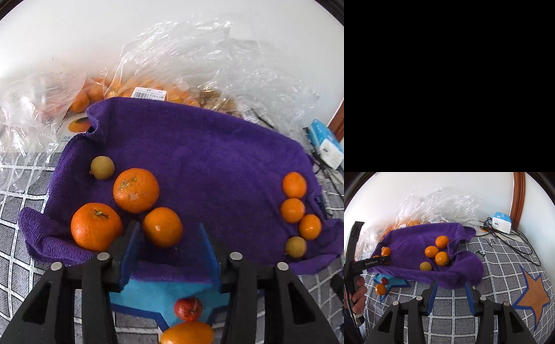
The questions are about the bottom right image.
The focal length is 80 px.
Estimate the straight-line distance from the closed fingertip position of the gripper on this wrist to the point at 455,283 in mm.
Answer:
21

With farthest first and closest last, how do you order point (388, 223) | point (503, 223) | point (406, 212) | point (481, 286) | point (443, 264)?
1. point (388, 223)
2. point (406, 212)
3. point (503, 223)
4. point (443, 264)
5. point (481, 286)

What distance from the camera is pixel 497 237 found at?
0.263 metres

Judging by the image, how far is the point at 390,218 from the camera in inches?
14.23

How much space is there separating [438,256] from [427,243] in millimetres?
97

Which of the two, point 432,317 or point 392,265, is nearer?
point 432,317

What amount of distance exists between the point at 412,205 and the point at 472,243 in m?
0.348

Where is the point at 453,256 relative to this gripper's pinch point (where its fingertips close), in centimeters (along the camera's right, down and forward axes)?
(0.4, -4.8, 3.7)

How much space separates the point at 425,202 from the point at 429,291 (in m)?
0.401

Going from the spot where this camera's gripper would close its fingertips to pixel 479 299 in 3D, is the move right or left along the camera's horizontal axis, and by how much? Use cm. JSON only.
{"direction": "right", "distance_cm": 2.8}

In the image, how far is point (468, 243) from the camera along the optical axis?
0.240m

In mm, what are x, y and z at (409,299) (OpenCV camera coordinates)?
(-89, 81, 147)

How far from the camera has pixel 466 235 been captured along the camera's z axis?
0.821 feet

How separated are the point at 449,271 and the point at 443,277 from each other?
0.015 metres

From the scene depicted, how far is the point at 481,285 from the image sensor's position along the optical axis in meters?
0.158

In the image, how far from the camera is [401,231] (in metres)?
0.292

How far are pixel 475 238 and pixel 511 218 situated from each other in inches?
14.87

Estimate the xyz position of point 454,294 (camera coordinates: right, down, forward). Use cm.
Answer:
(0.7, 6.4, 15.1)

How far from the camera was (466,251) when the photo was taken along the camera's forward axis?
0.529 ft

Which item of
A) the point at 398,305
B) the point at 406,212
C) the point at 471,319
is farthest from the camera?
the point at 406,212

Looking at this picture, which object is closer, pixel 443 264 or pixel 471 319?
pixel 471 319

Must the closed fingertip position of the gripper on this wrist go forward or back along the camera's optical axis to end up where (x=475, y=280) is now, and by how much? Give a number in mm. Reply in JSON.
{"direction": "forward", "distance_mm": 22}

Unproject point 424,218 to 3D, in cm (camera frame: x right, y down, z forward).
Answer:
(-11.8, -19.3, 31.1)

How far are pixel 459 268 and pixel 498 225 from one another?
0.953ft

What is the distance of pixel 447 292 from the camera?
0.156 meters

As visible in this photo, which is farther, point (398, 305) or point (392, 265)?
point (392, 265)

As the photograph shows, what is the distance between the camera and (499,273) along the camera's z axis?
0.169 metres
